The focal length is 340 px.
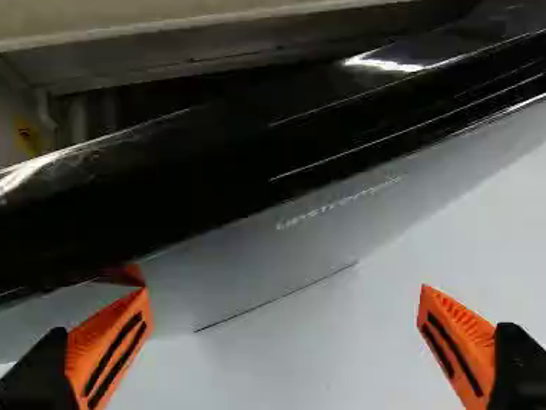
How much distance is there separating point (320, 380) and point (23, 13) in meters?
0.859

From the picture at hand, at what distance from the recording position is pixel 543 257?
0.915 meters

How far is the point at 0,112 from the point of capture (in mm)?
241

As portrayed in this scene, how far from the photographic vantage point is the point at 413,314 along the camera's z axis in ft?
2.823

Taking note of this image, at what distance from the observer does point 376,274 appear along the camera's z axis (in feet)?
2.927

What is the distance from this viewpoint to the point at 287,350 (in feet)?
2.697

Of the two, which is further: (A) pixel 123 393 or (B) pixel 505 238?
(B) pixel 505 238

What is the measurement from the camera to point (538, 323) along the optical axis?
854mm

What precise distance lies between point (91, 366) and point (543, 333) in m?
1.095

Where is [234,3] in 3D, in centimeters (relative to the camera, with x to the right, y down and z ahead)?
(-1.5, -8.2, 14.3)

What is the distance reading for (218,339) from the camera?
32.58 inches

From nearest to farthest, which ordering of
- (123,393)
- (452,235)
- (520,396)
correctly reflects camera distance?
(520,396), (123,393), (452,235)

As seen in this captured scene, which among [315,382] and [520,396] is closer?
[520,396]

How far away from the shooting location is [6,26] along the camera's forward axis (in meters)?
0.131

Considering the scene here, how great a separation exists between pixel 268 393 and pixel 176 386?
0.711 ft

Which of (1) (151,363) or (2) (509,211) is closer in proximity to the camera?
(1) (151,363)

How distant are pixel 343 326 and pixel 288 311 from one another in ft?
0.467

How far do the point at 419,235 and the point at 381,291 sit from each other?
0.195 meters

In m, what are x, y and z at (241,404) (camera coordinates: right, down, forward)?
(-0.073, 0.470, 0.780)

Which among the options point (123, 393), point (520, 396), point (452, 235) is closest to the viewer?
point (520, 396)

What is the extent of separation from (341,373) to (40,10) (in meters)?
0.869

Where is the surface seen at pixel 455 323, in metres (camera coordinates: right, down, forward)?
(0.078, 0.050, 0.140)

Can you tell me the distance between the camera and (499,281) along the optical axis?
889 mm
